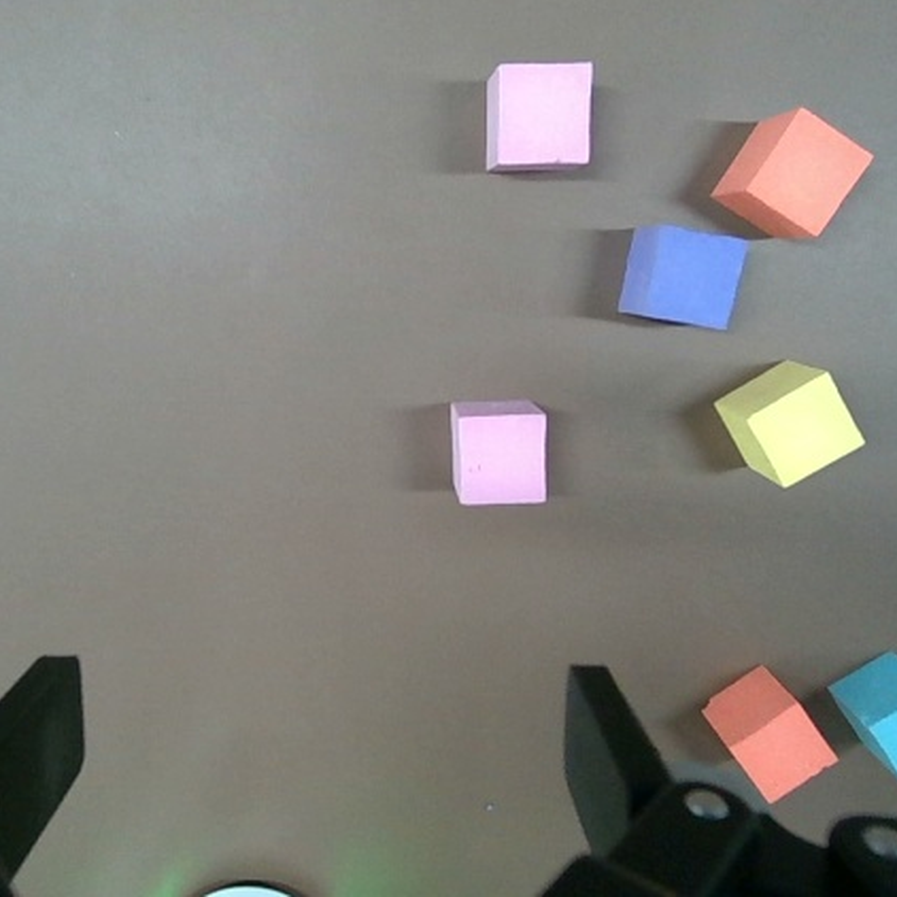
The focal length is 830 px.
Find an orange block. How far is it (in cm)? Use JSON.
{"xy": [768, 732], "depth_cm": 61.0}
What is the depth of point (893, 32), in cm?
57.7
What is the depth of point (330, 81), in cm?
58.4
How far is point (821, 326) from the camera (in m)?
0.615
